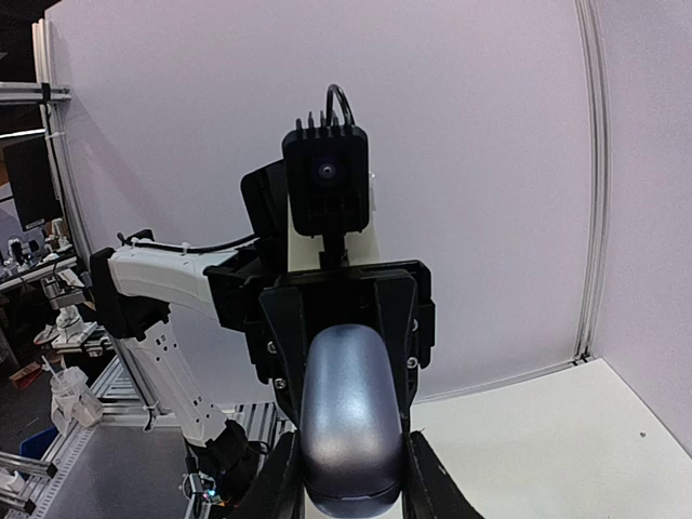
**Would you say the surface at <475, 189> sits under 100 centimeters away from the camera? (Y/N)**
Y

**Distance of the surface at <599, 27> from the lens?**
47.6 centimeters

**Find which of the surface at <44, 328> and the surface at <120, 160> lies farther from the camera.**
the surface at <44, 328>

**What distance is the surface at <345, 398> from the camera at?**
9.0 centimeters

